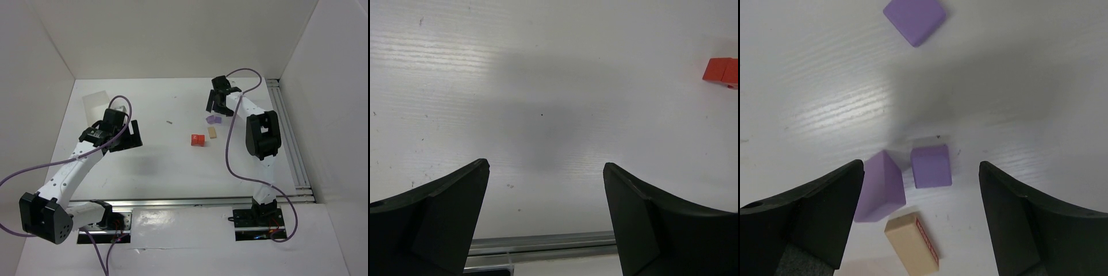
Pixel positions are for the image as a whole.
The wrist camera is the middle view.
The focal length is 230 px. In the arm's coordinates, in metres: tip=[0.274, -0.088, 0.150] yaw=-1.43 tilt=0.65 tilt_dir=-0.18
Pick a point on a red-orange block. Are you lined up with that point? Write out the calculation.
Red-orange block: at (722, 70)
Going straight down, the gripper lands at: (523, 124)
Offset right in the image ≈ 0.256 m
Offset up in the image ≈ 0.069 m
Image right, in the arm's axes = (cos(yaw), sin(yaw)) = (cos(-1.43), sin(-1.43)) = (0.140, -0.990)
Image up, in the arm's axes = (-sin(yaw), cos(yaw)) = (0.990, 0.140)
Move = offset right × image right + offset up × image up = 0.256 × (0.140, -0.990) + 0.069 × (0.990, 0.140) = (0.104, -0.244) m
Goal = tip + move = (0.274, -0.088) + (0.104, -0.244) = (0.378, -0.332) m
Length of the move = √(0.104² + (-0.244)²) = 0.265 m
Lined up (within 0.02 m)? 0.265 ≥ 0.02, so no
